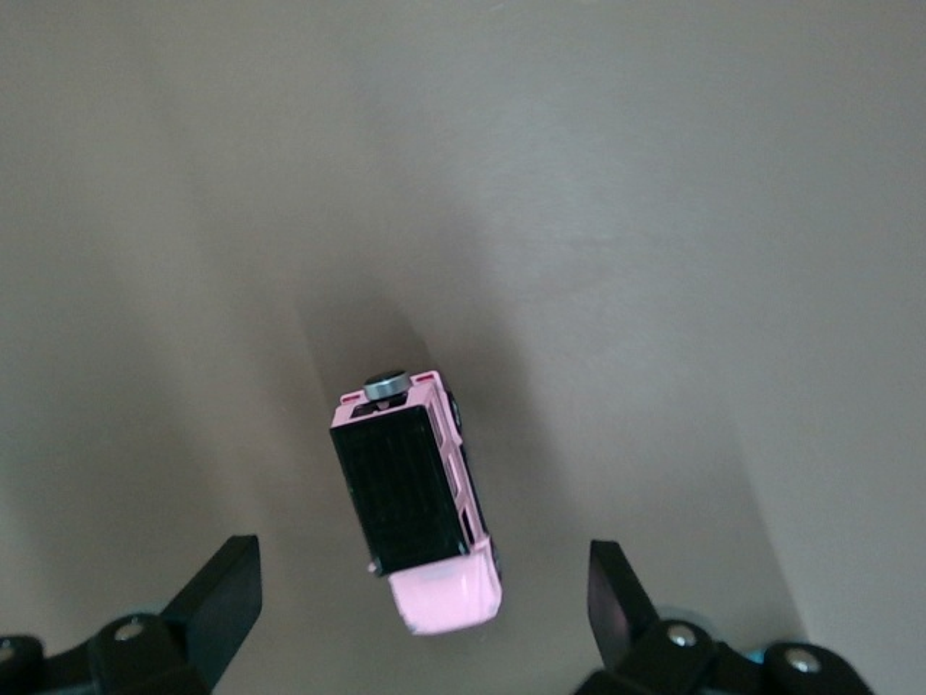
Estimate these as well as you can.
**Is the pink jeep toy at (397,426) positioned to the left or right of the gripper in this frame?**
left

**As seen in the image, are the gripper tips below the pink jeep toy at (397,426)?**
yes

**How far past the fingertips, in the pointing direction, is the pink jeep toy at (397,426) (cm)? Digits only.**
6

